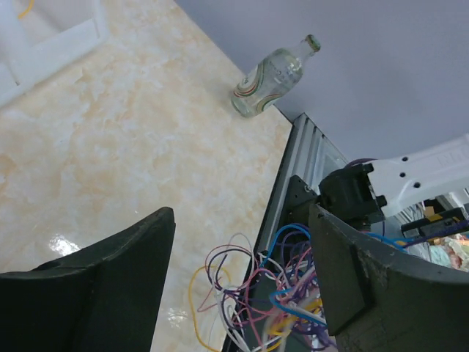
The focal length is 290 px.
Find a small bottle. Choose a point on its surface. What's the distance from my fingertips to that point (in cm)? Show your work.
Where the fingertips would meet: at (240, 213), depth: about 14.9 cm
Small bottle: at (279, 71), depth: about 44.3 cm
Forward = object depth - fingertip depth = 44.3 - 14.9 = 29.4 cm
Right of the fingertips: about 6.3 cm
Down from the fingertips: about -18.2 cm
Distance = sqrt(forward^2 + right^2 + down^2) = sqrt(29.4^2 + 6.3^2 + (-18.2)^2) = 35.1 cm
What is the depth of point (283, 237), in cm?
43.6
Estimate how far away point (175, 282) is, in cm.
30.4
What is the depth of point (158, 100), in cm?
39.7
